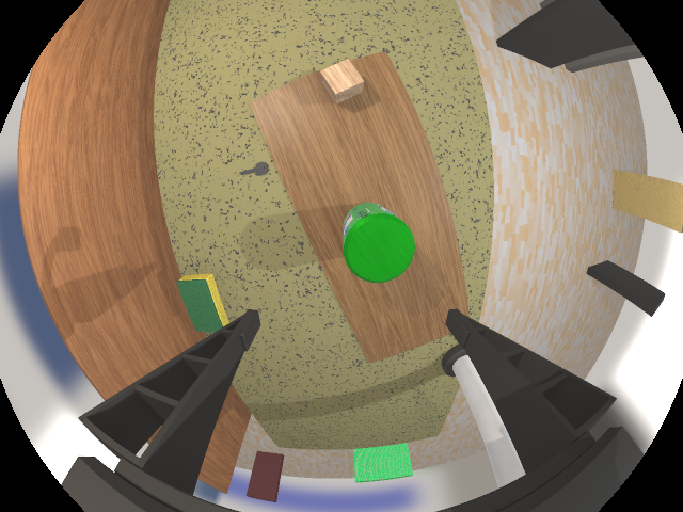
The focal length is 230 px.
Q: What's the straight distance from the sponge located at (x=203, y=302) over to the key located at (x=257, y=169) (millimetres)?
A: 245 mm
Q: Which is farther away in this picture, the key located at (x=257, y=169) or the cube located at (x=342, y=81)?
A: The key
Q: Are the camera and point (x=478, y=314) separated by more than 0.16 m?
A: Yes
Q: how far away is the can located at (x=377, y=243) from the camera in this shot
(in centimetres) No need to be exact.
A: 22 cm
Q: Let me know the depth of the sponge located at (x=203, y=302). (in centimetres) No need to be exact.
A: 34 cm
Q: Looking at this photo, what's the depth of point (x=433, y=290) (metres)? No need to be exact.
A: 0.36 m
